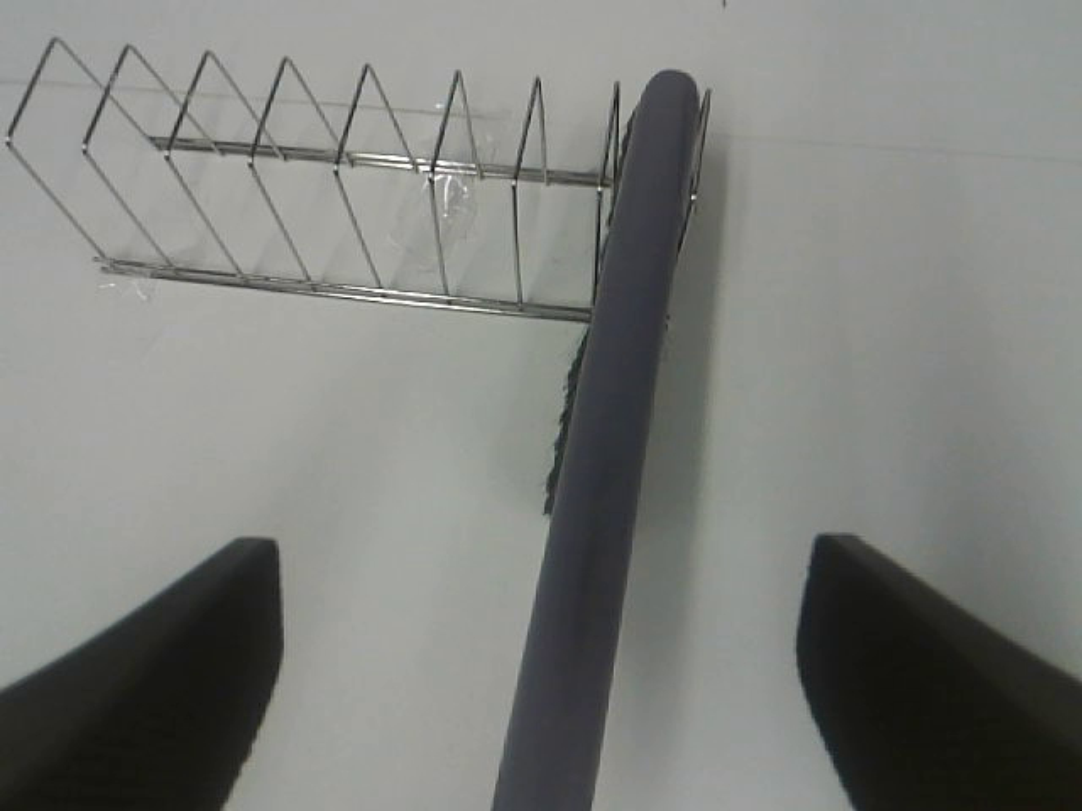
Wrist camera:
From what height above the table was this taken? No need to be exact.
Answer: The camera is at 16 inches.
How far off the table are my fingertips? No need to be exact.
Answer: I'd estimate 11 inches.
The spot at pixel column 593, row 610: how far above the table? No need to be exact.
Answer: It's 5 inches up.
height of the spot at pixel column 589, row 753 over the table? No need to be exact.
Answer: It's 5 inches up.
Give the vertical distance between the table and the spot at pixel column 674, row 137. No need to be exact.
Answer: Its height is 4 inches.
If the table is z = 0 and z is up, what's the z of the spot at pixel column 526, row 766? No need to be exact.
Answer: It's 5 inches up.
